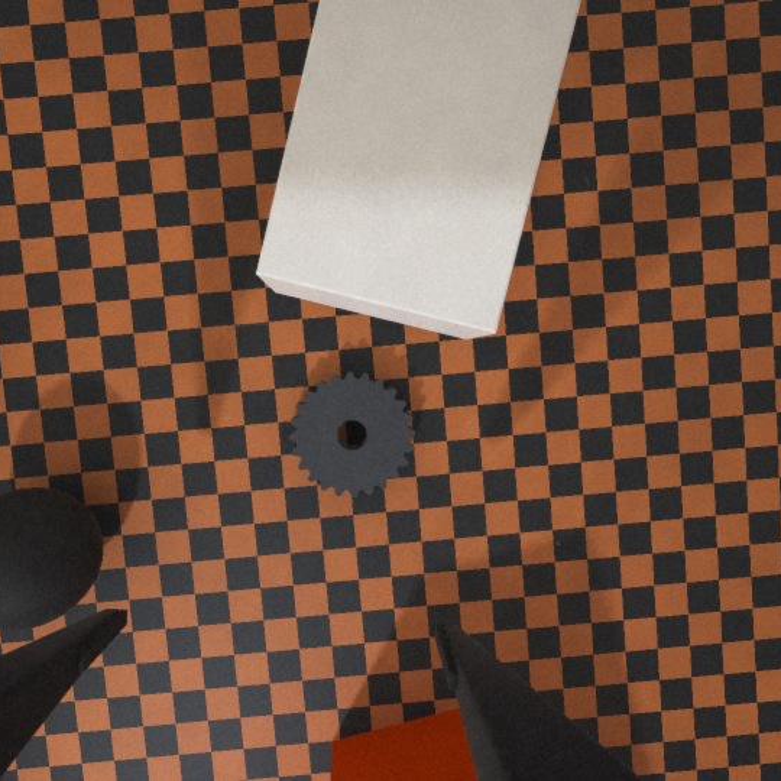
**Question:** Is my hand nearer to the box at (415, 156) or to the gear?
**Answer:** The gear

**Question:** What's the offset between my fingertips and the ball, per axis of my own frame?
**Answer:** 73 millimetres left, 17 millimetres up and 3 millimetres forward

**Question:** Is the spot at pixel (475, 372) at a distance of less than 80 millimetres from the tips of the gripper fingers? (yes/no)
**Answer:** No

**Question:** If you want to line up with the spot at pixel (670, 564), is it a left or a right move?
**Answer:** Right

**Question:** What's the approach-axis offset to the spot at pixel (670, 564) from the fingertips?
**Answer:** 46 millimetres

